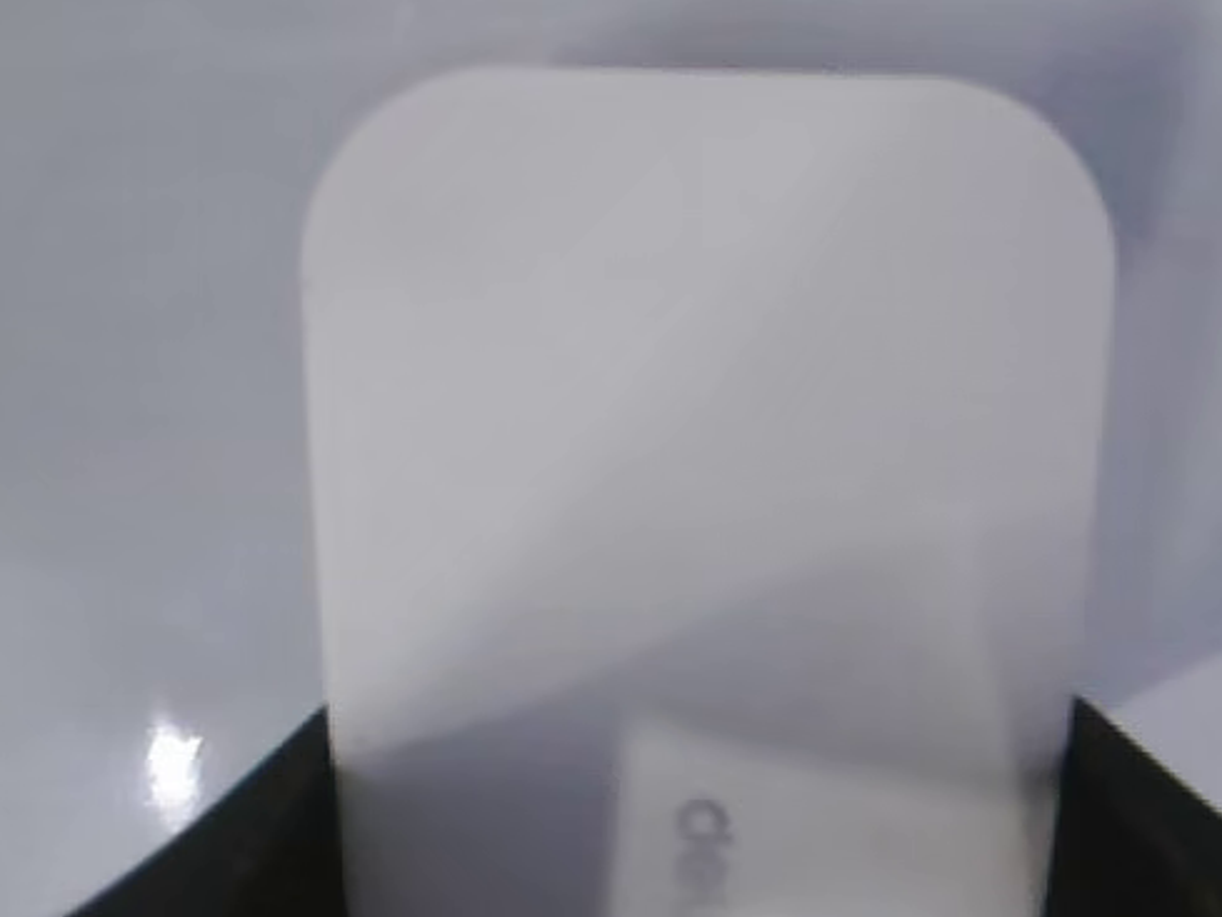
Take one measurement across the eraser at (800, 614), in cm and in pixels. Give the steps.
Actual span ~ 6.0 cm
Edges: (321, 614), (1080, 614)
Span in pixels = 1080 - 321 = 759 px
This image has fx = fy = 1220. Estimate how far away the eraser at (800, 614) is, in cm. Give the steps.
Depth = focal length * actual span / span in pixels = 1220 * 6.0 / 759 = 9.6 cm
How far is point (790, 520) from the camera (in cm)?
9.5
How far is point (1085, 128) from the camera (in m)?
0.118
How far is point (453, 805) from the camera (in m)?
0.101
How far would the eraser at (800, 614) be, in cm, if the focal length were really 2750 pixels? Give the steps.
Depth = focal length * actual span / span in pixels = 2750 * 6.0 / 759 = 21.7 cm
